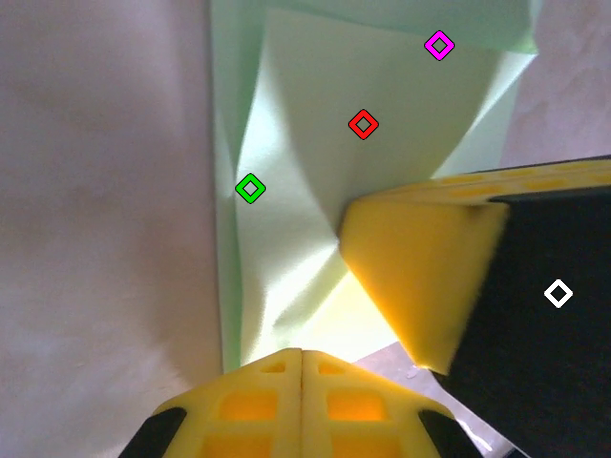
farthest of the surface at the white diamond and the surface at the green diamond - the surface at the green diamond
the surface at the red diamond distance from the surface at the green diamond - 3 cm
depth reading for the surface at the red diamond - 9 cm
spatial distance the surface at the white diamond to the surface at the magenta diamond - 6 cm
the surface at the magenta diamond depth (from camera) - 9 cm
